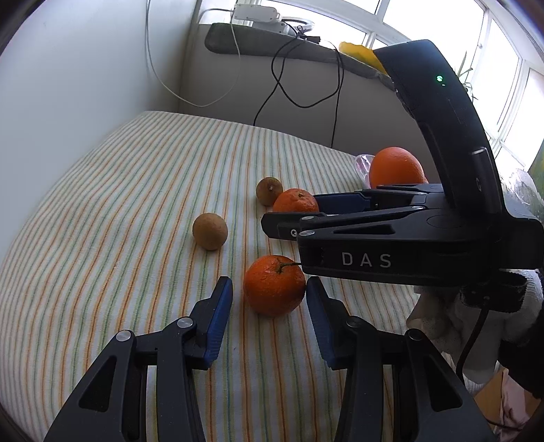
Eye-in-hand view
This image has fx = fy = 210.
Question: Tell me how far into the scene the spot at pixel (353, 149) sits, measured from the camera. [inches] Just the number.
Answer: 22.1

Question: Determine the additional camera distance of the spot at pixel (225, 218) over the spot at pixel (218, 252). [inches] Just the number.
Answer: 1.0

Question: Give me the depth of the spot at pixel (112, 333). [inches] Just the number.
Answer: 3.3

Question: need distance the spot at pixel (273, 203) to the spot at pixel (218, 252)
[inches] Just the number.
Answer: 2.9

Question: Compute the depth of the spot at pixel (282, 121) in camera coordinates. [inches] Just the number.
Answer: 19.8

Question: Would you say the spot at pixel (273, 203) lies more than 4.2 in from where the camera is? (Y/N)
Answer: Y

